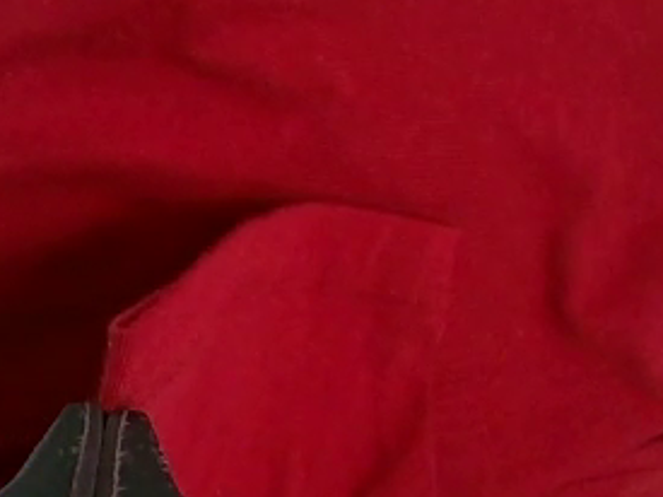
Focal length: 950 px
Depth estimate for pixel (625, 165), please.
Approximately 33.3 cm
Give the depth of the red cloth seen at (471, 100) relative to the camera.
Approximately 28.1 cm
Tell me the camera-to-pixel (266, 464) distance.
Approximately 27.8 cm
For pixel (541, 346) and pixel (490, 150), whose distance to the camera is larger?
Pixel (541, 346)
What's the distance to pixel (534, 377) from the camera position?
Approximately 34.4 cm
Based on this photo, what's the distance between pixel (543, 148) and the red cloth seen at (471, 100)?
Approximately 3.7 cm
